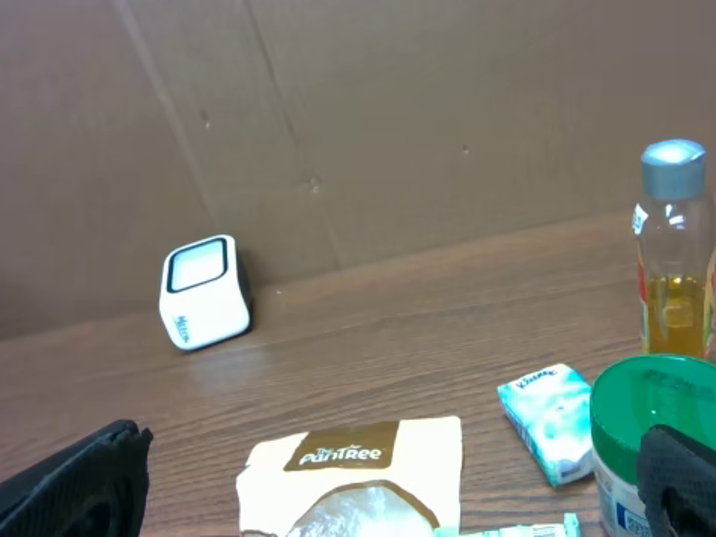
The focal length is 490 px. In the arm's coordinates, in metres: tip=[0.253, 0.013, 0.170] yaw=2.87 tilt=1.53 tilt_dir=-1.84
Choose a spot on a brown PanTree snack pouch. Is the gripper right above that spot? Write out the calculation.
Brown PanTree snack pouch: at (354, 483)
Going straight down, the gripper lands: below the picture
Error right in the picture ≈ -0.071 m
Error up in the picture ≈ 0.131 m
Picture right, in the arm's axes = (cos(yaw), sin(yaw)) = (cos(2.87), sin(2.87)) = (-0.963, 0.268)
Picture up, in the arm's axes = (-sin(yaw), cos(yaw)) = (-0.268, -0.963)
Move = error right * picture right + error up * picture up = -0.071 * (-0.963, 0.268) + 0.131 * (-0.268, -0.963) = (0.033, -0.145) m
Target = tip + move = (0.253, 0.013) + (0.033, -0.145) = (0.286, -0.132) m
Distance to move = sqrt(0.033^2 + (-0.145)^2) = 0.149 m
Lined up (within 0.02 m)? 0.149 >= 0.02, so no
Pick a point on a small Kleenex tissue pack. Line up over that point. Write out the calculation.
Small Kleenex tissue pack: at (545, 399)
Going straight down, the gripper lands: below the picture
Error right in the picture ≈ 0.052 m
Error up in the picture ≈ 0.172 m
Picture right, in the arm's axes = (cos(yaw), sin(yaw)) = (cos(2.87), sin(2.87)) = (-0.963, 0.268)
Picture up, in the arm's axes = (-sin(yaw), cos(yaw)) = (-0.268, -0.963)
Move = error right * picture right + error up * picture up = 0.052 * (-0.963, 0.268) + 0.172 * (-0.268, -0.963) = (-0.096, -0.152) m
Target = tip + move = (0.253, 0.013) + (-0.096, -0.152) = (0.157, -0.139) m
Distance to move = sqrt((-0.096)^2 + (-0.152)^2) = 0.180 m
Lined up to begin with (within 0.02 m)? 0.180 >= 0.02, so no
